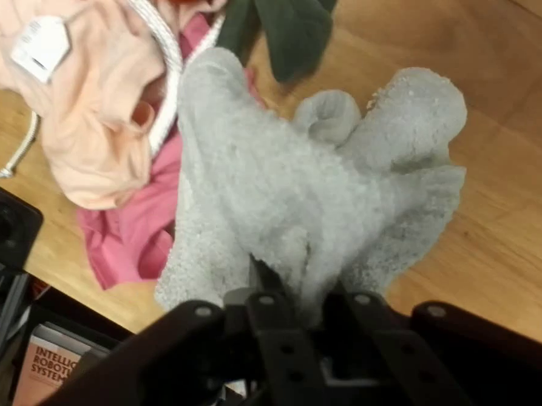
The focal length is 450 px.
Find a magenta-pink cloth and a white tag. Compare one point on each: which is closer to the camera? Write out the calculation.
Magenta-pink cloth: at (129, 241), depth: about 40.3 cm
White tag: at (40, 49), depth: about 35.4 cm
Comparison: 35.4 < 40.3
Closer: white tag
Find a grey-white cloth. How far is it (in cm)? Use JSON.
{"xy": [320, 193], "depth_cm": 13.9}
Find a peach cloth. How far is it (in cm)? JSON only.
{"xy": [91, 107], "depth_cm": 37.1}
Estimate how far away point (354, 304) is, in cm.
12.7
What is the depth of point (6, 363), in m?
1.528
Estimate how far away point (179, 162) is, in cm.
38.2
